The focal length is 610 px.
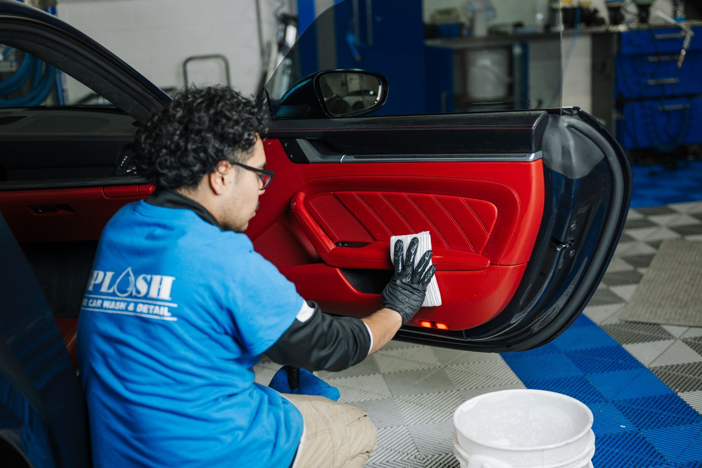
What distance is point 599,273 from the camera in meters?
1.70

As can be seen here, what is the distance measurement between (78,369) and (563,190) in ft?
4.15

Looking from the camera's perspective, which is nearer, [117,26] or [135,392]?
[135,392]

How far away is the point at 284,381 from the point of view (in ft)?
5.57

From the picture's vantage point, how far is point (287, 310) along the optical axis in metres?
1.12

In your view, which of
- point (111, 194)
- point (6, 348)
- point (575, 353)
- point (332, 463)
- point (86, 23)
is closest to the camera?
point (6, 348)

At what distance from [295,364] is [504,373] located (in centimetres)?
136

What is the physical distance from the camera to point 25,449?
3.51ft

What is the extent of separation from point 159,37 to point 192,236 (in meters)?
5.00

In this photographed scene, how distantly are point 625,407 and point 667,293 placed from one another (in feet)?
4.03

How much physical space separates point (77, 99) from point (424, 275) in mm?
4755

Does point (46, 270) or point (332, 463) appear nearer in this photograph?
point (332, 463)

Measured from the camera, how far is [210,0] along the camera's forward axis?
5.52 m

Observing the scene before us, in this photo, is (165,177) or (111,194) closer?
(165,177)

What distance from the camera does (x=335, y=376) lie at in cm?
237

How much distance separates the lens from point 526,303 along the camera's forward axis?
5.49 ft

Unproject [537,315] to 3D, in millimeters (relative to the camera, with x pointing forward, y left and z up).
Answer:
(1730, -526, -230)

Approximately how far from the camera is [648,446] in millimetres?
1782

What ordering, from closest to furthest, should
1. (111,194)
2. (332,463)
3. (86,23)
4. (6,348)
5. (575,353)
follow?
1. (6,348)
2. (332,463)
3. (111,194)
4. (575,353)
5. (86,23)

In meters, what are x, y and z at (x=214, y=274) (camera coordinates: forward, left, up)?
(1.07, 0.24, -0.07)

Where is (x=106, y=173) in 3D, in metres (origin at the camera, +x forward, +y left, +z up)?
(2.14, 0.85, 0.21)

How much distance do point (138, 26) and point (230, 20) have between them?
0.82 m

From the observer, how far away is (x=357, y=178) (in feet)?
5.59
